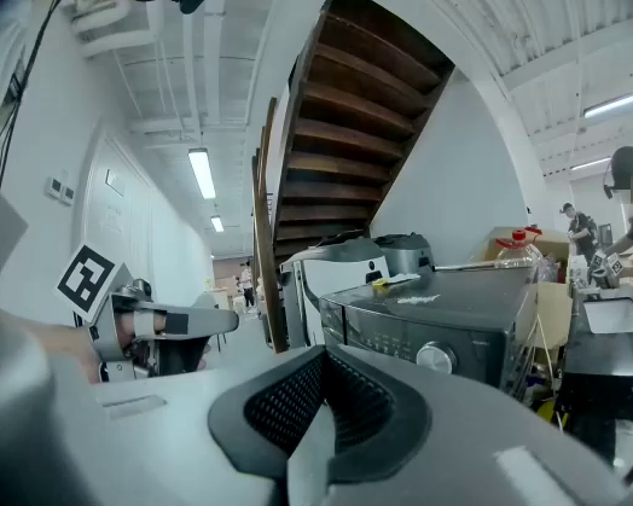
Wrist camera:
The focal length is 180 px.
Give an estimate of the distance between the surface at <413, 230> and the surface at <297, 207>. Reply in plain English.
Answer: distance from the surface at <413, 230> to the surface at <297, 207> is roughly 3.9 feet
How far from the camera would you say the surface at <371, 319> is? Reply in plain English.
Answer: The estimated depth of the surface at <371, 319> from the camera is 1.2 feet.
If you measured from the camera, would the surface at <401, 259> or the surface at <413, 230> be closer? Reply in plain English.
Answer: Of the surface at <413, 230> and the surface at <401, 259>, the one nearer the lens is the surface at <401, 259>.
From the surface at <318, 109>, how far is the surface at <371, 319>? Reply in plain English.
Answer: From the surface at <318, 109> to the surface at <371, 319> it is 4.5 feet.
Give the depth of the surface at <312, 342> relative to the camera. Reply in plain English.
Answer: In this image, the depth of the surface at <312, 342> is roughly 3.3 feet.
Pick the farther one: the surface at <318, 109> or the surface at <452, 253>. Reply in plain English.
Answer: For the surface at <318, 109> versus the surface at <452, 253>, the deeper object is the surface at <452, 253>.
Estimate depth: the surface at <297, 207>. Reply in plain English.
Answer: The surface at <297, 207> appears at a camera distance of 6.0 feet.
